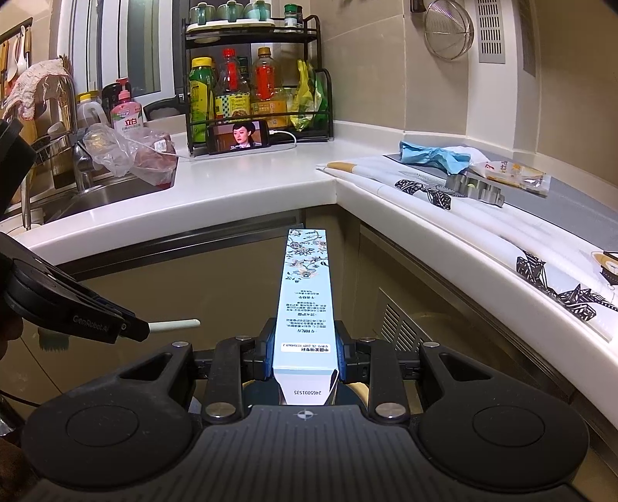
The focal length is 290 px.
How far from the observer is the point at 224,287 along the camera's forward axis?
449mm

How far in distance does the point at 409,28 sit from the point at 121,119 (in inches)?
30.75

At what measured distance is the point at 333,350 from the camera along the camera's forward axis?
0.118 m

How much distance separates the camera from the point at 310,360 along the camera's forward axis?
0.112 metres

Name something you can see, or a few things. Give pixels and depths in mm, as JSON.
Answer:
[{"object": "phone", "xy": [237, 138], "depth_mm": 713}, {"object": "bottle rack", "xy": [257, 38], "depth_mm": 703}, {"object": "snack packet", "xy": [510, 174], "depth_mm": 423}, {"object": "plastic bag", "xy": [131, 154], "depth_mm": 562}, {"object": "long light-blue floral carton", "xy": [304, 294], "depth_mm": 151}]

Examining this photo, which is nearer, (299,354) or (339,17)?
(299,354)

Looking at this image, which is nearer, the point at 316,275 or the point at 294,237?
the point at 316,275

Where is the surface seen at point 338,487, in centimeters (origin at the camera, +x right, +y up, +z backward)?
(0.5, -3.7, -3.6)

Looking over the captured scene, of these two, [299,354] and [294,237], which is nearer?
[299,354]

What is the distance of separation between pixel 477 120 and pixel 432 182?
1.406ft

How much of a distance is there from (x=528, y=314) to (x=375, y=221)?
0.715ft

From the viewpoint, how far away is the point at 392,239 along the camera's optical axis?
32.4 centimetres

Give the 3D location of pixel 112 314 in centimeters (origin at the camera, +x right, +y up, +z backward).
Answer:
(-12.3, -3.6, -15.2)

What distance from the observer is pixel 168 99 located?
80.9 centimetres

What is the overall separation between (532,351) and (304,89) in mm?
819

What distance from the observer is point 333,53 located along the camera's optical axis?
2.339ft

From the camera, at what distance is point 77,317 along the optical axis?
0.124 metres

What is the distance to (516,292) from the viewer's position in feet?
0.586
